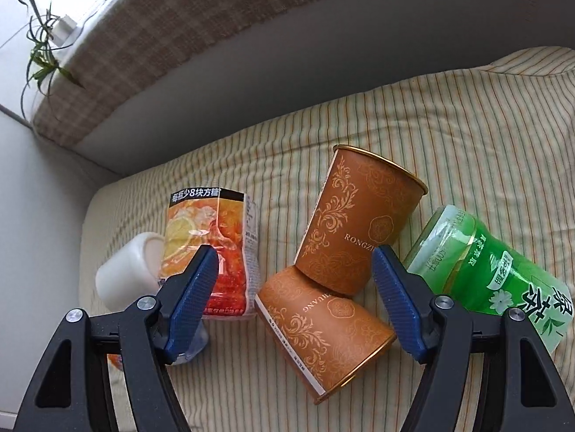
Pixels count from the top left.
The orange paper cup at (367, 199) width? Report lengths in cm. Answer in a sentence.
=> A grasp on the orange paper cup at (367, 199) requires a jaw opening of about 5.4 cm.
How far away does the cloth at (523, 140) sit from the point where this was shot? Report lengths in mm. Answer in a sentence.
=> The cloth at (523, 140) appears at a camera distance of 161 mm.
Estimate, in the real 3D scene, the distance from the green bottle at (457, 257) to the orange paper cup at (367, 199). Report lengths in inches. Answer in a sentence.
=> In the real scene, the green bottle at (457, 257) and the orange paper cup at (367, 199) are separated by 2.4 in, point to point.
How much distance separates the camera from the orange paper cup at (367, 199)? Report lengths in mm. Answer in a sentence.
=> The z-distance from the camera to the orange paper cup at (367, 199) is 150 mm.
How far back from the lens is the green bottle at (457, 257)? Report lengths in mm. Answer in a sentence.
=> From where the picture was taken, the green bottle at (457, 257) is about 116 mm away.
